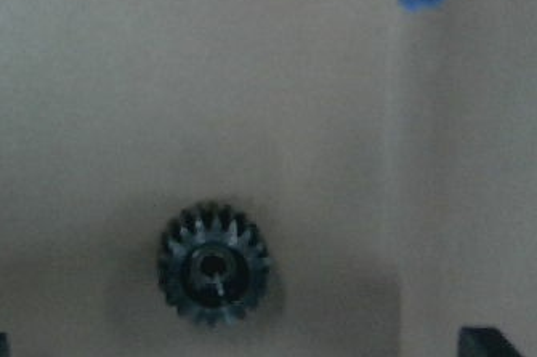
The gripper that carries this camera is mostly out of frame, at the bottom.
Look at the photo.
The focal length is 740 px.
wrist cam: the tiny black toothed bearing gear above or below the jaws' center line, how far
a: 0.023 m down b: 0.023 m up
b

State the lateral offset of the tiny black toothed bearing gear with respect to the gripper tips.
0.004 m to the left

